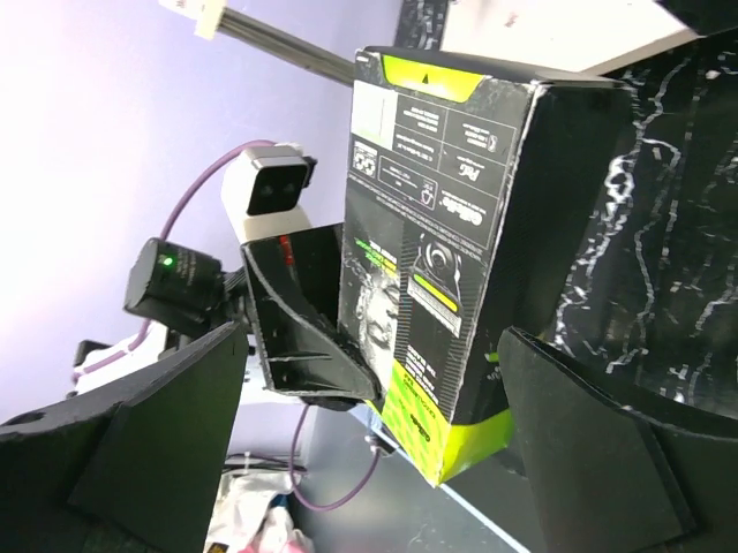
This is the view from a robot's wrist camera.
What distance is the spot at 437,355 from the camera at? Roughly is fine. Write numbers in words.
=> one hundred eighty-nine millimetres
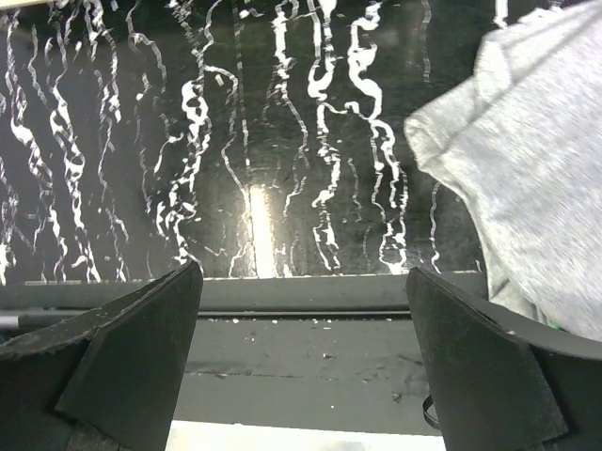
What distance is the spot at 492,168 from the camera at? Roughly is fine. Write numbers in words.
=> two hundred eighty-two millimetres
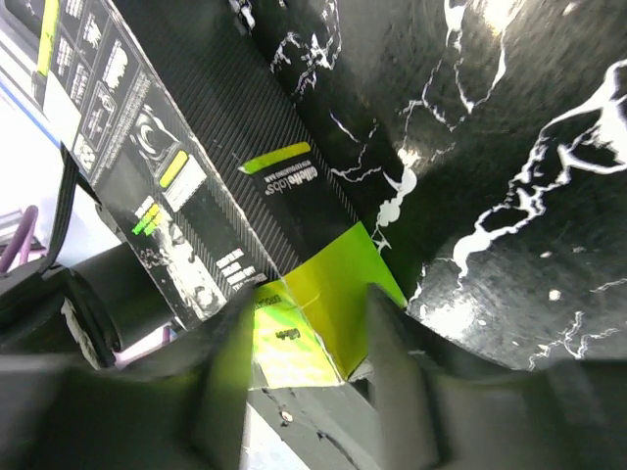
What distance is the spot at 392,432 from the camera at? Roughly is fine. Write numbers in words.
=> eighty-two millimetres
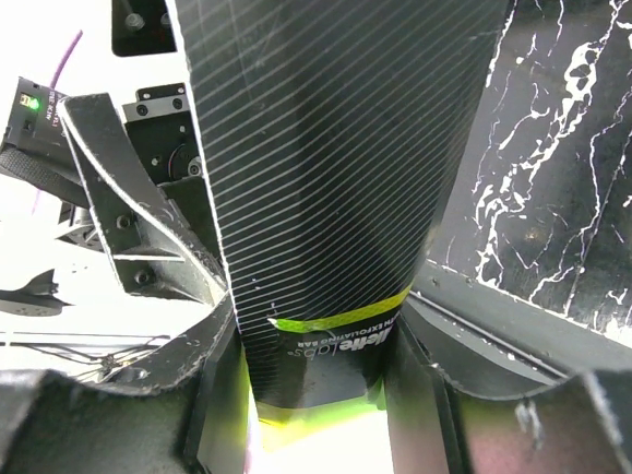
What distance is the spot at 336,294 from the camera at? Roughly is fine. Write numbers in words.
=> eighty-eight millimetres
